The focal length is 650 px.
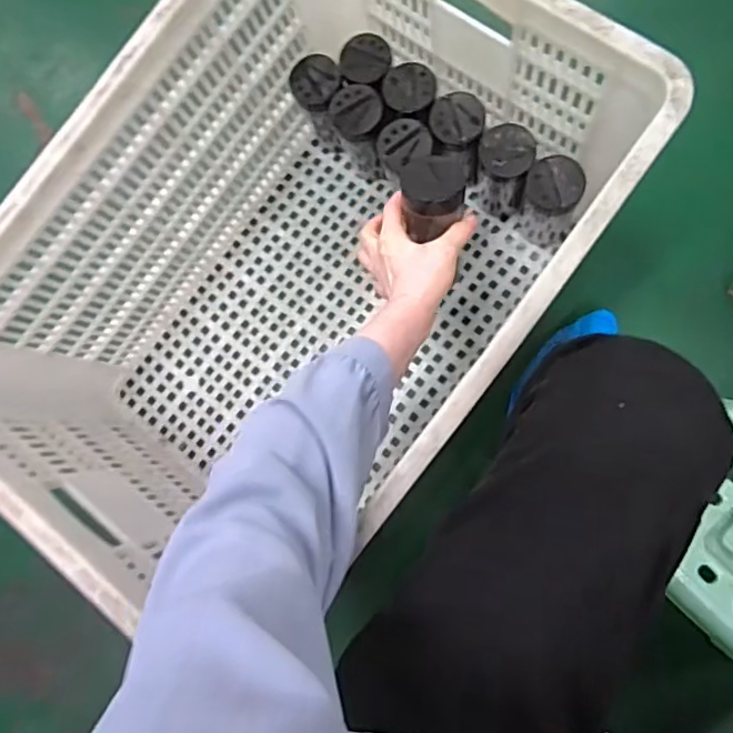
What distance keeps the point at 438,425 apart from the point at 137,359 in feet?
1.788

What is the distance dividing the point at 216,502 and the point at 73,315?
42.3cm

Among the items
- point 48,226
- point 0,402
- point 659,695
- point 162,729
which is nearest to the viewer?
point 162,729

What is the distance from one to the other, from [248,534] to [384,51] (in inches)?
24.01

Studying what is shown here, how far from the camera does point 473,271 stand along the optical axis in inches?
33.04

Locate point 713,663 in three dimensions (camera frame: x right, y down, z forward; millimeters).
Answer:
(392, 334, 757)

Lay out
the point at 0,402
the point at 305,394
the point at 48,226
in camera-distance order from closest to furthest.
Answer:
1. the point at 305,394
2. the point at 48,226
3. the point at 0,402

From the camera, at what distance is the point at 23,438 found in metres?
0.645

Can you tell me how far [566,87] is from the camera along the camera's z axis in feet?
1.930

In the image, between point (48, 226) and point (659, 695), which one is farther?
point (659, 695)

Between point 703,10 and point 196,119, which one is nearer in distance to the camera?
point 196,119

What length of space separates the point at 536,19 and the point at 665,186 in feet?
1.399

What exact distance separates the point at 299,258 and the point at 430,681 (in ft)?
1.878

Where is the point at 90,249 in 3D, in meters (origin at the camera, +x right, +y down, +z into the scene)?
(-0.287, -0.123, 0.675)

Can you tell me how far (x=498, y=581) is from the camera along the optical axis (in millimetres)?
452

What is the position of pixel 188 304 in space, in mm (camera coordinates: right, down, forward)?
(-245, -86, 893)

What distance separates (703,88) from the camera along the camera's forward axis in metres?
0.812

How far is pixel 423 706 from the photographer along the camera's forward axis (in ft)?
1.475

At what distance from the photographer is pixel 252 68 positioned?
701mm

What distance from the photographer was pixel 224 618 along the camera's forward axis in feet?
0.980

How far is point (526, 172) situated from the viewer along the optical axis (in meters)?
0.718

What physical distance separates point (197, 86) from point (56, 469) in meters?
0.402
